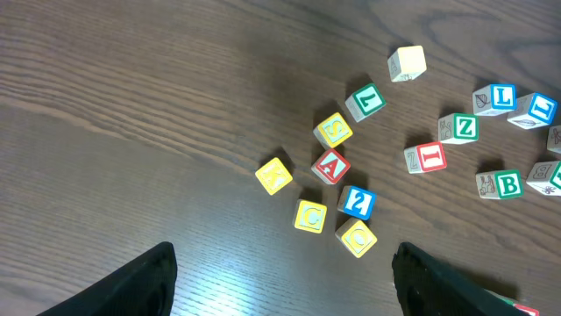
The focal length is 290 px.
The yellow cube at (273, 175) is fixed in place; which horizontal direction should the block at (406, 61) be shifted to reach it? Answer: left
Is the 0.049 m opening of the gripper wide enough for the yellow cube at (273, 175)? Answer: yes
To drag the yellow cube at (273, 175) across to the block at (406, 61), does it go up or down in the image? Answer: up
